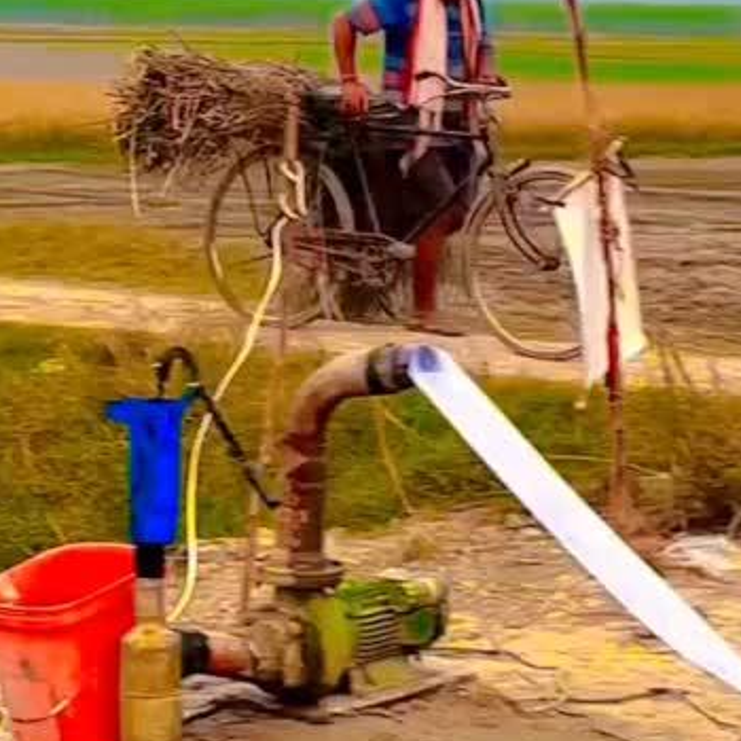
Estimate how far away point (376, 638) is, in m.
4.14
